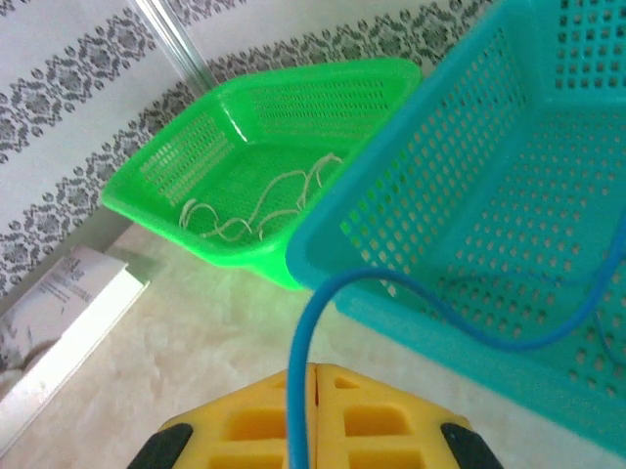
Depth to the point at 447,116, please. Answer: 11.8 inches.
Hey, which is nearer the camera, the point at 440,187 or the point at 88,185? Answer: The point at 440,187.
Any idea how far the green basket at 176,147 is from the point at 460,33? Answer: 15.4 inches.
Could you check if the green basket at 176,147 is closer to the camera than 9.6 inches? Return a boolean. Answer: False
